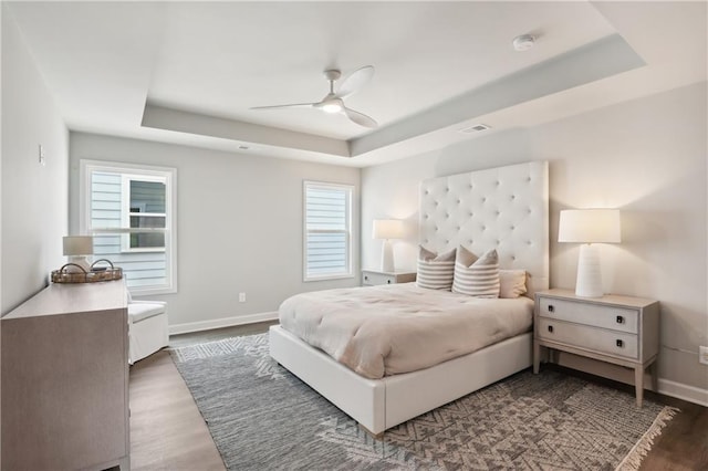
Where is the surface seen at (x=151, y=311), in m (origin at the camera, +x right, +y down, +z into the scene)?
(-2.00, 0.75, 3.51)

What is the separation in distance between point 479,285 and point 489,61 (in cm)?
193

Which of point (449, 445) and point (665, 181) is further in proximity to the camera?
point (665, 181)

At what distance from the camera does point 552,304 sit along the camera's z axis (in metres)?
3.00

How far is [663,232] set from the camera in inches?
109

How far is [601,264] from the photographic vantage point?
10.1ft

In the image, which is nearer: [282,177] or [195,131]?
[195,131]

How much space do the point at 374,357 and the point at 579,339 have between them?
178 centimetres

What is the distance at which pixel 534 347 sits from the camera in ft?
10.2

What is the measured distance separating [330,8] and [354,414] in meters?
2.46

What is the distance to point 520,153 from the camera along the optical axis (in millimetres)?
3711

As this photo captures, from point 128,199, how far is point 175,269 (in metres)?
0.98

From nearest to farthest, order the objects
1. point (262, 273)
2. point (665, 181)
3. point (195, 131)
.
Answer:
point (665, 181), point (195, 131), point (262, 273)

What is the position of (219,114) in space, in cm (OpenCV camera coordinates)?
(-149, -134, 395)

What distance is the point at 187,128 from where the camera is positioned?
12.7ft

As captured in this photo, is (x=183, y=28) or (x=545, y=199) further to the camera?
(x=545, y=199)

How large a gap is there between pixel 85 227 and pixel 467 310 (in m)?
4.06

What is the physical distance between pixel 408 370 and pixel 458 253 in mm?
1796

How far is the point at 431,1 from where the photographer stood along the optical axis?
2029mm

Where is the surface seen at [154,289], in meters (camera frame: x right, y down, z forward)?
(-2.40, 0.64, 4.28)

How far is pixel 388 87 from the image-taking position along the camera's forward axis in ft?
10.7

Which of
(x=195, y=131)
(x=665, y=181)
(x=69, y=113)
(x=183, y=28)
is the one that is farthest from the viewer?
(x=195, y=131)

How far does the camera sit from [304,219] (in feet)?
17.7
